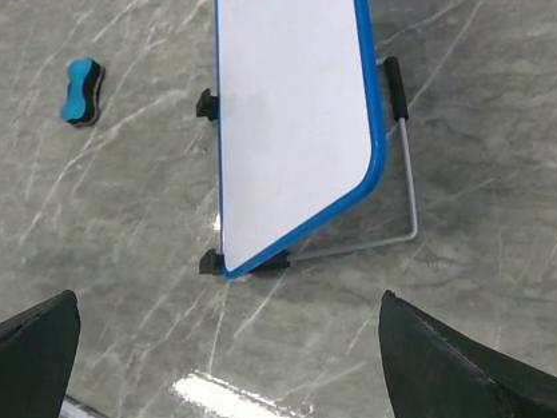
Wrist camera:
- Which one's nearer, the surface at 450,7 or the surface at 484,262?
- the surface at 484,262
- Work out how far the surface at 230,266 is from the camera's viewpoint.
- 39.8 centimetres
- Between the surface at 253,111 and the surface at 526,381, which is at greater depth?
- the surface at 253,111
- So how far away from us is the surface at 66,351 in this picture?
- 13.5 centimetres
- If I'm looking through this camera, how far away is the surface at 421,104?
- 41.0 centimetres
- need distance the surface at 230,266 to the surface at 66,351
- 26.3 centimetres
